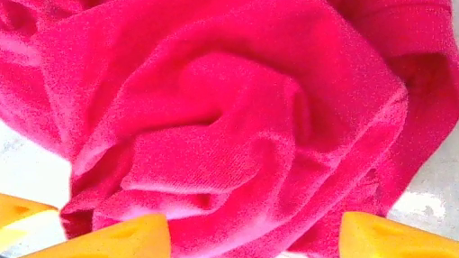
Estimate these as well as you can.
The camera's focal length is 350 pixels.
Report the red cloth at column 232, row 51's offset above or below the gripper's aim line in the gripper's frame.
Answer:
1.2 in up
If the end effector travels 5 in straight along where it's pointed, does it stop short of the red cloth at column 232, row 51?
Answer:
nope
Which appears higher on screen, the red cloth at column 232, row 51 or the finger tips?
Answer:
the red cloth at column 232, row 51
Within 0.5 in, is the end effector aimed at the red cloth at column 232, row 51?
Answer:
nope
